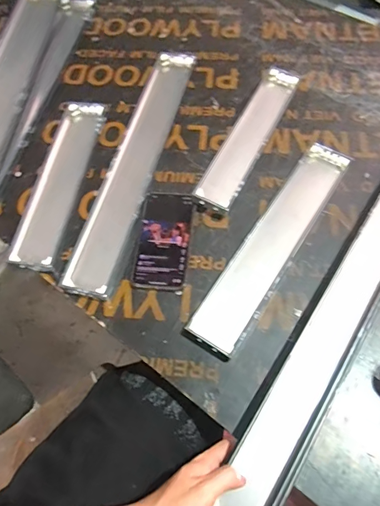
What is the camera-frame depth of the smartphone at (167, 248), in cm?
57.8
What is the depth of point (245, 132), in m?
0.654
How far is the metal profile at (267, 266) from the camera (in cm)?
57.2
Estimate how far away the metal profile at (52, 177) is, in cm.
64.0
